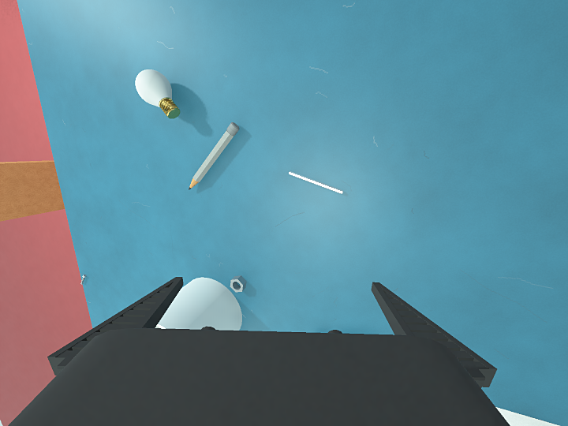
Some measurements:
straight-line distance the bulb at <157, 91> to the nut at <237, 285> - 21.5 centimetres
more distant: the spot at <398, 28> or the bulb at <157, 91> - the bulb at <157, 91>
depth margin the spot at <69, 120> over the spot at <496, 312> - 11.3 centimetres
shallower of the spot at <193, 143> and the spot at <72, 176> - the spot at <193, 143>
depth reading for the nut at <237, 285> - 26.3 centimetres
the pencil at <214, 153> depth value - 22.0 centimetres
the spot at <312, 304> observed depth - 23.7 centimetres
